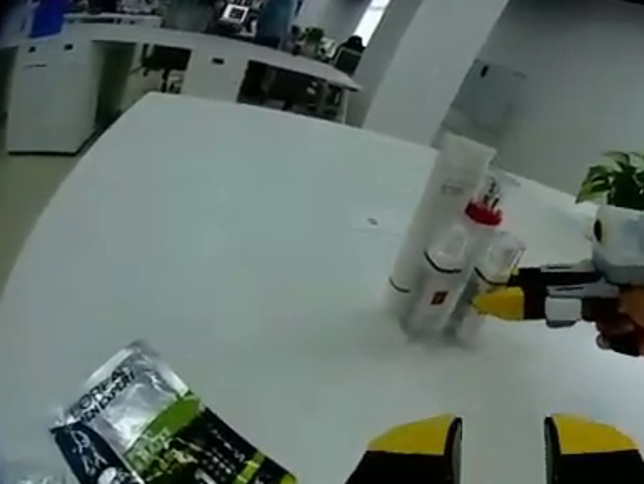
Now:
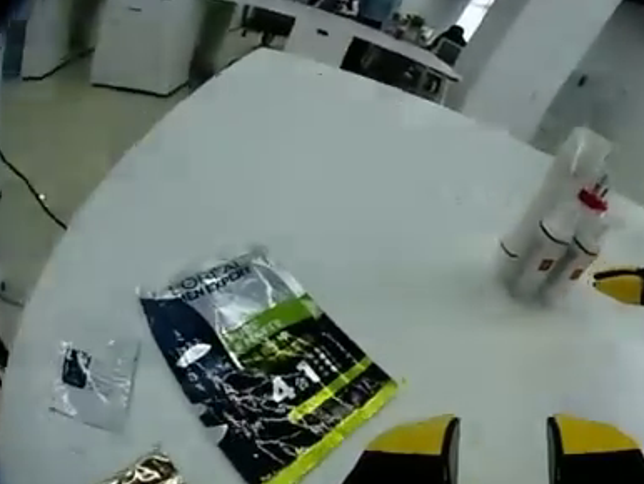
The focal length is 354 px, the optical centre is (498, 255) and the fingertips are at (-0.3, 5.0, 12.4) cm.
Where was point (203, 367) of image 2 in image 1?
out of view
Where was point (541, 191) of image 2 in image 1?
[418, 217]
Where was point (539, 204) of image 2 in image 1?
[419, 231]
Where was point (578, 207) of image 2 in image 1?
[465, 227]
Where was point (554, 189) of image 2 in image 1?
[433, 213]
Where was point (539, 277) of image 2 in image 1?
[436, 311]
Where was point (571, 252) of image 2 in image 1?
[468, 278]
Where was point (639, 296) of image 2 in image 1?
[522, 311]
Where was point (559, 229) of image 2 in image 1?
[446, 256]
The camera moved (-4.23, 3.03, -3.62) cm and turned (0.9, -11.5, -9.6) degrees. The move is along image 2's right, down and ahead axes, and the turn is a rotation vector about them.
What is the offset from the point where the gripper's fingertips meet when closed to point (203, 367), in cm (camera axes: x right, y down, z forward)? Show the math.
Match in image 1: out of view, so can't triangulate
Depth ≈ 13.5 cm
Right of the camera ≈ -16.1 cm
Down from the camera ≈ 6.1 cm
From the fingertips = (right, down, depth) − fingertips = (-16.1, 6.1, 13.5) − (-0.3, 5.0, 12.4) = (-15.8, 1.1, 1.1) cm
If I closed now, would that point be between the fingertips? no
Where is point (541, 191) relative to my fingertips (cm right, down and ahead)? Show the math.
Match in image 1: (418, 217)
Lens distortion: small
Without the rotation = (418, 217) rotated by (-0.9, 11.5, 9.6) degrees = (497, 217)
Parallax in x = 497 − 541 = -44 px
Pixels from centre = 497 − 498 = -1 px
Depth = (focal length × move right − pixels from centre × move ahead) / parallax = (354 × (-4.23) − (-1) × (-3.62)) / (-44) = (-1497.42 − 3.62) / (-44) = -1501.04 / (-44) = 34.1 cm
Right of the camera = (x − centre x) × depth / focal length = (541 − 498) × 34.1 / 354 = 4.1 cm
Down from the camera = (y − centre y) × depth / focal length = (191 − 255) × 34.1 / 354 = -6.2 cm
From the fingertips = (right, down, depth) − fingertips = (4.1, -6.2, 34.1) − (-0.3, 5.0, 12.4) = (4.4, -11.2, 21.7) cm
If I closed now, would that point be between the fingertips? no
